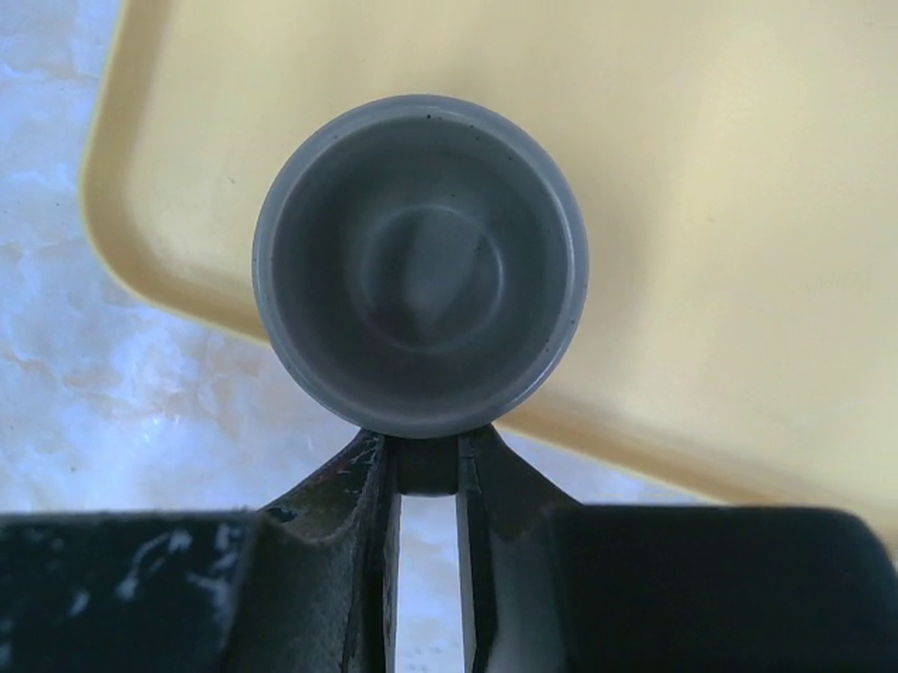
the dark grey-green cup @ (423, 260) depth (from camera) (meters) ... 0.144
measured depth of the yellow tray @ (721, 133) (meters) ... 0.165
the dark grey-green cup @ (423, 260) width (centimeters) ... 6.8
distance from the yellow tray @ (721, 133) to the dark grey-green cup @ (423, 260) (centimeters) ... 10.1
